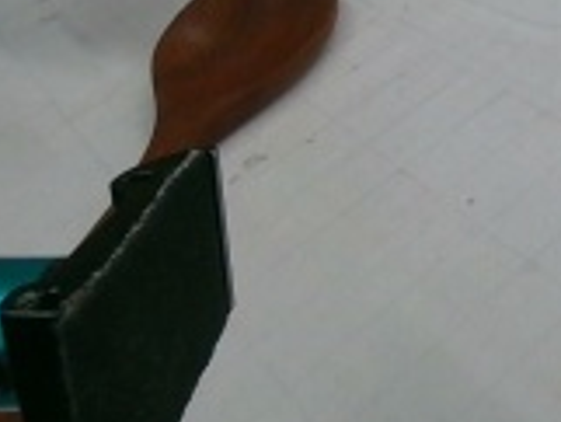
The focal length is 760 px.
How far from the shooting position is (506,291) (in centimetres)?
20.0

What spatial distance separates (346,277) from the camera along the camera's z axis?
8.82 inches

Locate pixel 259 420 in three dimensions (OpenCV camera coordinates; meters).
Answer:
(-0.004, 0.053, 0.203)

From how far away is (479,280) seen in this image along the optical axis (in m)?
0.206

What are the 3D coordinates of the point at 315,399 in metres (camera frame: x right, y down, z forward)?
(0.010, 0.048, 0.201)

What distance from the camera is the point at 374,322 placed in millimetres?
210

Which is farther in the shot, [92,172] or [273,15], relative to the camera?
[273,15]

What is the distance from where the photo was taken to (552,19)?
0.271m

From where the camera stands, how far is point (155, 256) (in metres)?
0.084

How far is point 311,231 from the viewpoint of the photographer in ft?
0.791

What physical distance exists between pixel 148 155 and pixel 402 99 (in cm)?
9.0

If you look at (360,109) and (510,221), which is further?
(360,109)

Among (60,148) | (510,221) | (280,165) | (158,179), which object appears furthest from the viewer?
(60,148)

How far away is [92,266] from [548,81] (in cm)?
21.0

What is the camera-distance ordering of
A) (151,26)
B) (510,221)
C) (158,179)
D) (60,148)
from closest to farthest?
(158,179), (510,221), (60,148), (151,26)

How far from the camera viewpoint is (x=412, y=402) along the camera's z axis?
0.621 feet

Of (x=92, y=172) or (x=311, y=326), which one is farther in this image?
(x=92, y=172)

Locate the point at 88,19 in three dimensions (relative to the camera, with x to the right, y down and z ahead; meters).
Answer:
(-0.092, -0.095, 0.392)

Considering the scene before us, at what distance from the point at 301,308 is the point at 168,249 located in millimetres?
139

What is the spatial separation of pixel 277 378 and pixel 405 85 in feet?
0.394

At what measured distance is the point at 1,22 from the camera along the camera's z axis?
0.420 m

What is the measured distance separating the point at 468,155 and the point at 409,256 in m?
0.043

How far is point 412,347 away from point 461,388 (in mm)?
19
